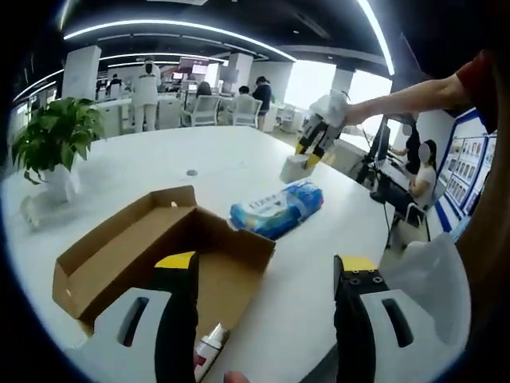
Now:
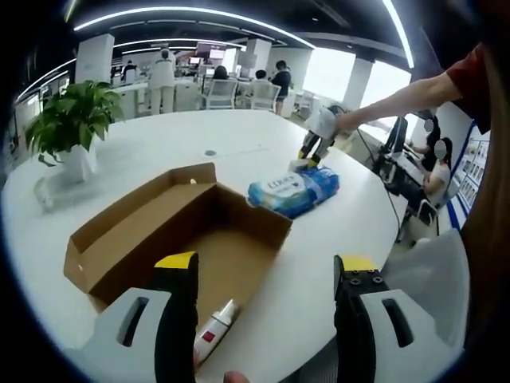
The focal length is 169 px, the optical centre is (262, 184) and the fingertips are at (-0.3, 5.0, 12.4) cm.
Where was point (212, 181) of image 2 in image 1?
[192, 204]
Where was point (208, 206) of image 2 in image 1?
[190, 230]
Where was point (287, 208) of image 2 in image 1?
[270, 228]
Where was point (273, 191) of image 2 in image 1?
[255, 211]
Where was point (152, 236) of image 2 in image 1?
[136, 262]
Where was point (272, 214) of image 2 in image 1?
[255, 236]
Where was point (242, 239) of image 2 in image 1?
[226, 263]
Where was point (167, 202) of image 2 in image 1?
[149, 225]
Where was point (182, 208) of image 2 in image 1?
[164, 233]
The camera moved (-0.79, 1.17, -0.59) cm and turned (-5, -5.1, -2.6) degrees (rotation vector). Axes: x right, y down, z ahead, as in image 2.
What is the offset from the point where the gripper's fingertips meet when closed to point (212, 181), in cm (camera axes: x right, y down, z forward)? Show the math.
In image 1: (192, 204)
Lens distortion: small
Without the rotation = (192, 204) rotated by (5, 5.1, 2.6) degrees = (209, 186)
Disparity in y = 186 - 181 = 5 px, too small to triangulate
Depth by eye ≈ 30.7 cm
Right of the camera ≈ -9.4 cm
Down from the camera ≈ -0.6 cm
From the fingertips = (right, down, depth) - fingertips = (-9.4, -0.6, 30.7) - (-0.3, 5.0, 12.4) = (-9.1, -5.6, 18.3) cm
Between the fingers? no
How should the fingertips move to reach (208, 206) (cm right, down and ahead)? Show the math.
In image 1: (190, 230)
Lens distortion: small
Without the rotation = (190, 230) rotated by (5, 5.1, 2.6) degrees = (207, 210)
Disparity in y = 210 - 206 = 4 px, too small to triangulate
Depth by eye ≈ 29.8 cm
Right of the camera ≈ -9.9 cm
Down from the camera ≈ 3.9 cm
From the fingertips = (right, down, depth) - fingertips = (-9.9, 3.9, 29.8) - (-0.3, 5.0, 12.4) = (-9.6, -1.1, 17.4) cm
Between the fingers? no
